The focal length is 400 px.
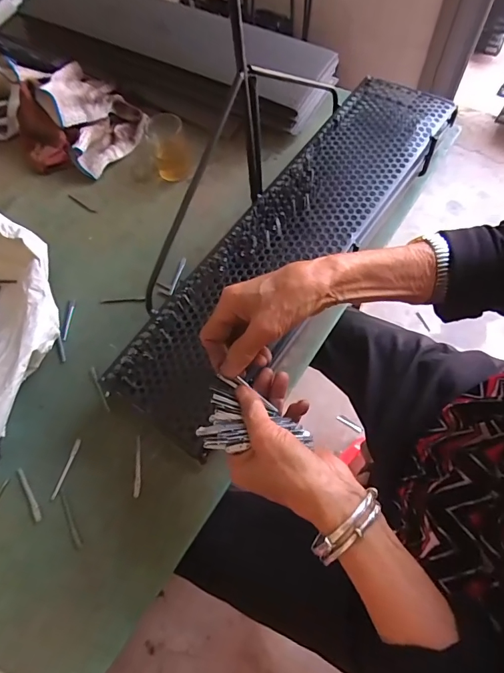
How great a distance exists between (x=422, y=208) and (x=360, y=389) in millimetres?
1008

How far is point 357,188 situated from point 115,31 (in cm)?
65.7

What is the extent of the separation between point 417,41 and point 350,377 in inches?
47.35

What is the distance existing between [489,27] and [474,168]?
28.48 inches

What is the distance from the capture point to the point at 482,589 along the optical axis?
316 mm

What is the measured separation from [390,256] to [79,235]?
0.476 metres

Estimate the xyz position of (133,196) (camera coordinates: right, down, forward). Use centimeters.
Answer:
(-19.1, -22.4, 64.9)

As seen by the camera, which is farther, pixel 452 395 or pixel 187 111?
pixel 187 111

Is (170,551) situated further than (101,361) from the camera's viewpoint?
No

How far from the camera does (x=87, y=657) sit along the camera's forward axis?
387mm

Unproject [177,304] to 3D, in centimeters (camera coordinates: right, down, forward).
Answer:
(-8.5, -3.6, 45.9)

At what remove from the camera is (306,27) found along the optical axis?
4.406 ft

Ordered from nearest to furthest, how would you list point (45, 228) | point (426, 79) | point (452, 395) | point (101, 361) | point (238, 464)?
point (238, 464), point (452, 395), point (101, 361), point (45, 228), point (426, 79)

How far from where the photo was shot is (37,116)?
673 millimetres

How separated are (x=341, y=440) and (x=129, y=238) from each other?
0.729 metres

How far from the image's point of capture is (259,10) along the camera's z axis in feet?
4.494

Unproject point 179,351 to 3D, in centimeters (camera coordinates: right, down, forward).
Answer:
(-8.0, 1.6, 44.4)

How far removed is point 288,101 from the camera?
623mm

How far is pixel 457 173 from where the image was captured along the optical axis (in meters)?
1.410

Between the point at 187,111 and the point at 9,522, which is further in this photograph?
the point at 187,111

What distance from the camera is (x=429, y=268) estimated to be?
0.366 m

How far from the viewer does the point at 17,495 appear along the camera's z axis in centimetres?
45.1

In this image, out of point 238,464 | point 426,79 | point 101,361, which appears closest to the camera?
point 238,464
